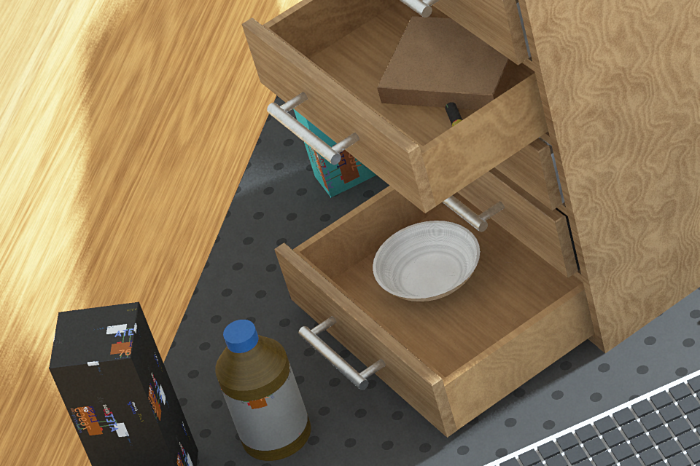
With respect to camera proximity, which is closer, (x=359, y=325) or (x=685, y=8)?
(x=685, y=8)

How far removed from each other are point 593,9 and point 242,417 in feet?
1.691

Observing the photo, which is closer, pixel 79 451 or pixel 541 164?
pixel 541 164

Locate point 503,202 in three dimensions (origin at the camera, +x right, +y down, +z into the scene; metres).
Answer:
(0.143, -0.029, 2.433)

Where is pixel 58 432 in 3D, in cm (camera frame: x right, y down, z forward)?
(-31.8, 21.8, 285.1)

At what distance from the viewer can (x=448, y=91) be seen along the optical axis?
232.5 cm

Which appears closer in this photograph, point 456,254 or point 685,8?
point 685,8

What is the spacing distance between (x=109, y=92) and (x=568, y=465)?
2.750 feet

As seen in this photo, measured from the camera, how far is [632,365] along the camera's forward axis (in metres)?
2.444

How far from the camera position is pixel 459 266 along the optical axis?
256.4 centimetres

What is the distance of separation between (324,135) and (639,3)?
49.5 cm

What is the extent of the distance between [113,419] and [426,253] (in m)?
0.398

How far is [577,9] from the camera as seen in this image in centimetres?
221.2

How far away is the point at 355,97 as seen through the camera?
2269 mm

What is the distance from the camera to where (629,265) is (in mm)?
2420

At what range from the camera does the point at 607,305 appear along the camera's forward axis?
2.430 meters

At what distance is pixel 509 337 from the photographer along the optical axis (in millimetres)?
2405
